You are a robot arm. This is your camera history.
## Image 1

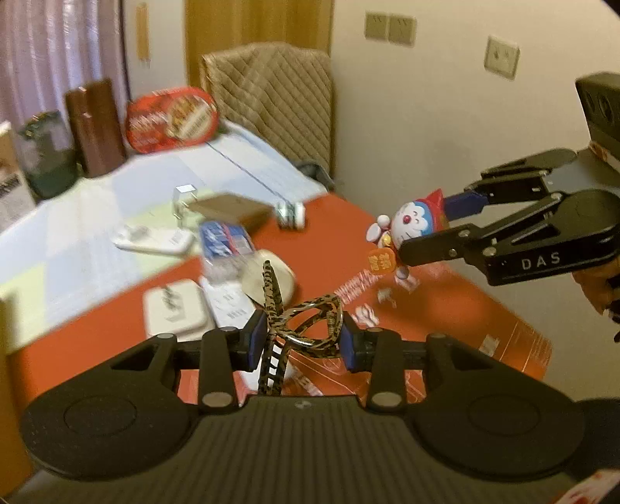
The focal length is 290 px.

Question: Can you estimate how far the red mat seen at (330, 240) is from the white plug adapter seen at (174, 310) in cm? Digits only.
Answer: 20.6

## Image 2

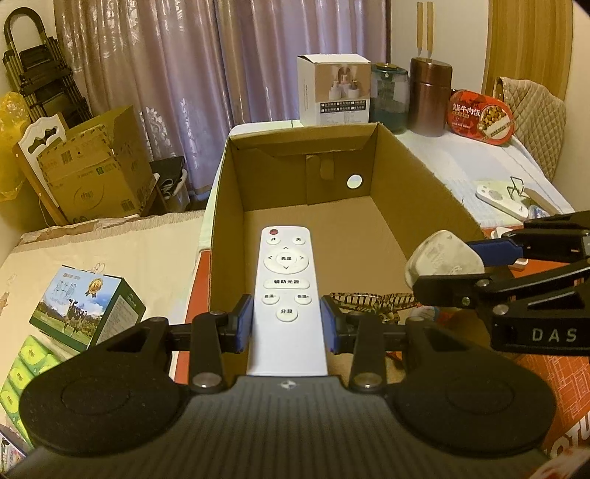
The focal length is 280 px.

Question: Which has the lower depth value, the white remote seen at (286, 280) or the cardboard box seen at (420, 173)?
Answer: white remote

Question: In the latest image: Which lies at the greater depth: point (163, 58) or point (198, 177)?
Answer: point (198, 177)

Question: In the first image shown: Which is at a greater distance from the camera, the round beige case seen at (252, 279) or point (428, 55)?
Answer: point (428, 55)

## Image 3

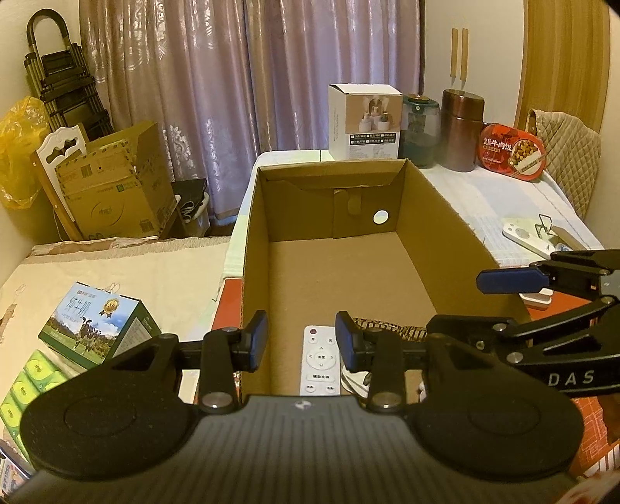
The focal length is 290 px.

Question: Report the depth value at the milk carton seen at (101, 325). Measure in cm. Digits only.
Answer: 50.3

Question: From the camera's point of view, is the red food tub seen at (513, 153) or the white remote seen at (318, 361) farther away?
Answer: red food tub

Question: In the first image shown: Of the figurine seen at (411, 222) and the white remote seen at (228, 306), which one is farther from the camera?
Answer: white remote

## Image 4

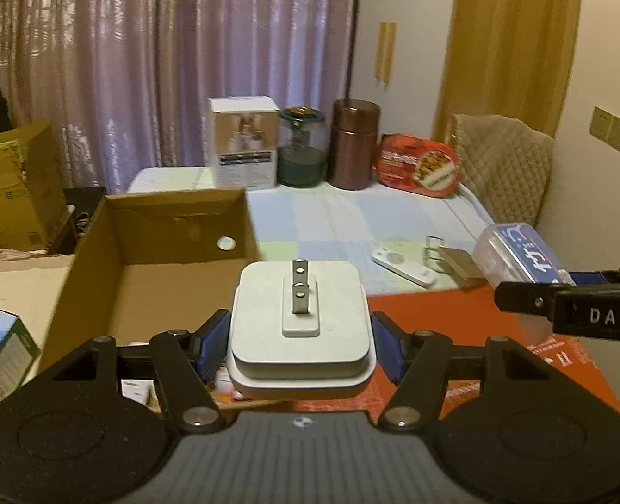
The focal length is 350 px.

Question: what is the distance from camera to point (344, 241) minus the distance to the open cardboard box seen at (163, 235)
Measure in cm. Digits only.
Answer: 13.3

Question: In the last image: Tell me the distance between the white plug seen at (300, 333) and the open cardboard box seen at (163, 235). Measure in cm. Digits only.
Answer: 42.9

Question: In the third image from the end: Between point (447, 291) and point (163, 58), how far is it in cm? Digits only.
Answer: 162.3

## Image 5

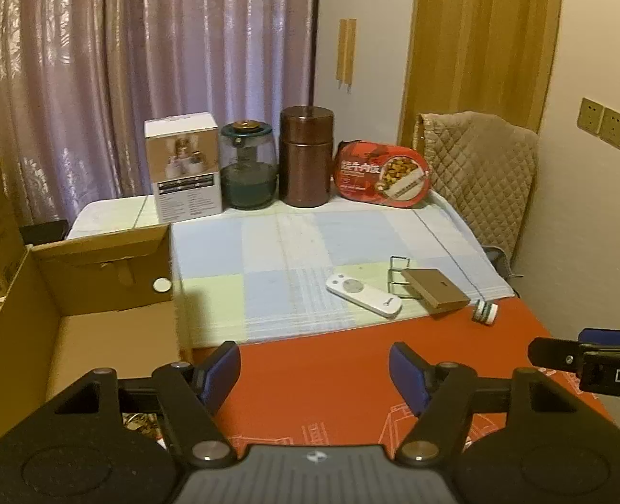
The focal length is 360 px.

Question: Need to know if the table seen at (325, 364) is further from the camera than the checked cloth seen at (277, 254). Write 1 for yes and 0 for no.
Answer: 0

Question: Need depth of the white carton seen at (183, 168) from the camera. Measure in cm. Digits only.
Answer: 61.5

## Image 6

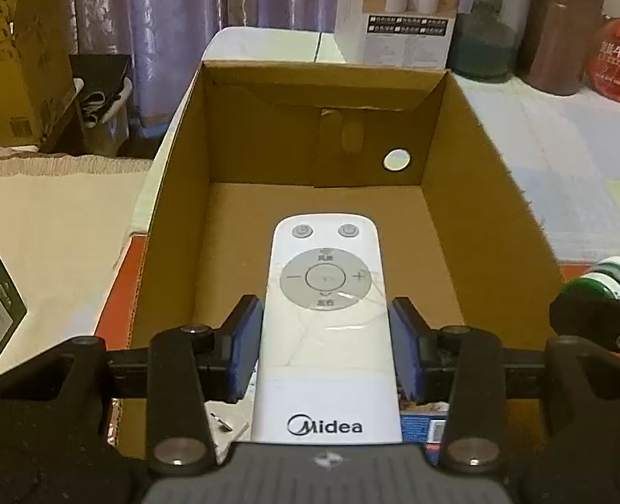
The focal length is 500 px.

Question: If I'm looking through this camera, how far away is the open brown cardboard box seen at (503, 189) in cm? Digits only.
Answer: 30.8

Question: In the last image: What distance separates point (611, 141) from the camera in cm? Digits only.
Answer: 57.6

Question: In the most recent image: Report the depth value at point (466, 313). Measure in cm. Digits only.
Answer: 37.1

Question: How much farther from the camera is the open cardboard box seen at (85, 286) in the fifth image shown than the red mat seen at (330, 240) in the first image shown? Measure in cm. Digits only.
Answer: 6.4

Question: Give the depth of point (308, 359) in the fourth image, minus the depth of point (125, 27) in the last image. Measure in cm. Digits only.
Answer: -142.1

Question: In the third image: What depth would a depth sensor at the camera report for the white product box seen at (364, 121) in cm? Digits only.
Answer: 55.5

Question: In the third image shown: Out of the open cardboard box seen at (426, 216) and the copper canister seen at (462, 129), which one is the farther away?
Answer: copper canister

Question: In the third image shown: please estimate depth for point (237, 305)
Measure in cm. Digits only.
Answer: 36.5

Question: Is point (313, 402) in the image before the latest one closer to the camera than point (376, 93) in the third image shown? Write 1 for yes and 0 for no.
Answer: 1

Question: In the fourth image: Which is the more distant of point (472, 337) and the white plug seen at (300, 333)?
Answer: point (472, 337)

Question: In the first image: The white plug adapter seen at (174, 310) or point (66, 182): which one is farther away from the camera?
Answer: point (66, 182)

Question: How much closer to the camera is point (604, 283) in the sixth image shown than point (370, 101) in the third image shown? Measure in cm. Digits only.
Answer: 36.5

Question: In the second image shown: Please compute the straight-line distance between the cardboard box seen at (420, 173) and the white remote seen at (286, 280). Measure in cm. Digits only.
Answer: 20.3

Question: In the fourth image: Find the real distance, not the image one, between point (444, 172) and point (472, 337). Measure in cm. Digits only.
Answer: 44.2

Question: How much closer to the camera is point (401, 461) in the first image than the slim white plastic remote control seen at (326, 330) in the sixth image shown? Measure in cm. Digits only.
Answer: 10.6

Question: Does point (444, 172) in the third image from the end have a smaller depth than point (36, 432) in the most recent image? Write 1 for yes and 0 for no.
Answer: 0

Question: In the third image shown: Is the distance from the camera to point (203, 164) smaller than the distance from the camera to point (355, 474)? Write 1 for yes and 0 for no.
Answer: 0

